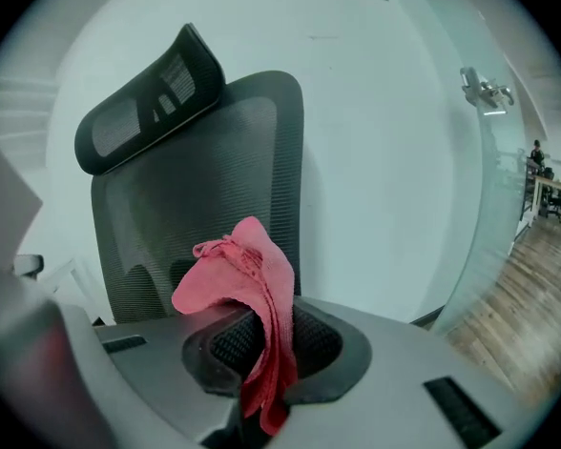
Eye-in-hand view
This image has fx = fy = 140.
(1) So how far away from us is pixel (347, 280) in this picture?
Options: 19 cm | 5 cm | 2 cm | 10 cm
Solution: 19 cm
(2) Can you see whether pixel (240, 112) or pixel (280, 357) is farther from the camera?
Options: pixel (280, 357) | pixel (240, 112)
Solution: pixel (240, 112)
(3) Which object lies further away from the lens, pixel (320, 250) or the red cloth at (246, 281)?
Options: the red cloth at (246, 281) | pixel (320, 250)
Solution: pixel (320, 250)
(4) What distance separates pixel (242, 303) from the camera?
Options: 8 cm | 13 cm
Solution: 8 cm
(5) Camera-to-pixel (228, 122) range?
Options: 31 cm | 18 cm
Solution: 18 cm
